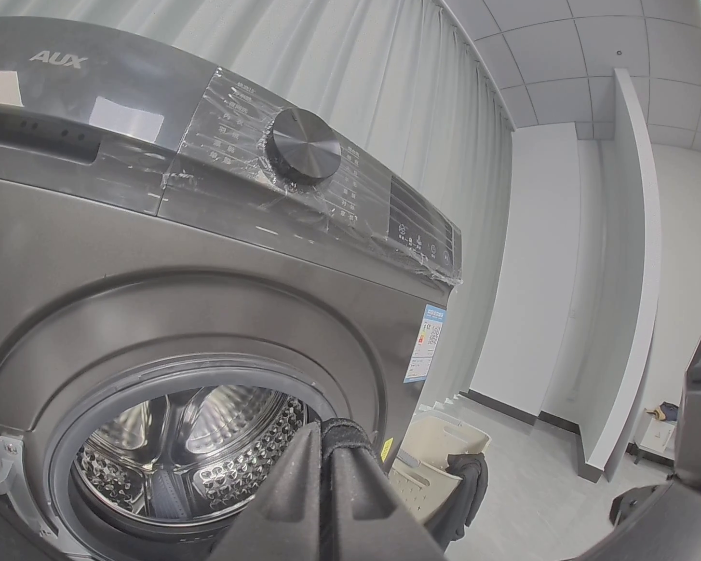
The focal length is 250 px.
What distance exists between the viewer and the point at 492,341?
2198 mm

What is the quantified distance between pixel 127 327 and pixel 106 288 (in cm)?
3.0

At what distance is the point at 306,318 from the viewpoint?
21.5cm

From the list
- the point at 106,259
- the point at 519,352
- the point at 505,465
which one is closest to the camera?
the point at 106,259

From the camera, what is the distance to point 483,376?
2180mm

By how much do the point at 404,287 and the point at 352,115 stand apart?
0.901m

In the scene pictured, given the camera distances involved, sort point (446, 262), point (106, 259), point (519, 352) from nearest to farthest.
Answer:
point (106, 259) → point (446, 262) → point (519, 352)

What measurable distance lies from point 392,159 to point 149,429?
125.4 cm

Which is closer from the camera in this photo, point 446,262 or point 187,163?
point 187,163

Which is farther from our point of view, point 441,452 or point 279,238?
point 441,452

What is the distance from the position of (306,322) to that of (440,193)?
4.531ft

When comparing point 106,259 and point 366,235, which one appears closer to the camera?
point 106,259

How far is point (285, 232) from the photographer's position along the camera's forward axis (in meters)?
0.180

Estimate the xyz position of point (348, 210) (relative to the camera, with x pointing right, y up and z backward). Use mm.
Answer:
(-1, 60, -210)

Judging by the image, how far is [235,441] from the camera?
450mm

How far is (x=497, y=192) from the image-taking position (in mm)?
2057

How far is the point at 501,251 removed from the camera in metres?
2.252

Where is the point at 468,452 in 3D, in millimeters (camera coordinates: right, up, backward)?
(441, -607, -748)

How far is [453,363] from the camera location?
185.1 cm

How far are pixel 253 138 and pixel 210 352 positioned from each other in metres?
0.160

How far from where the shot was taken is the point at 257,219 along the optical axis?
0.165m

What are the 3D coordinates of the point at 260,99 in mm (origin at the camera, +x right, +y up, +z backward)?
(-64, 138, -156)
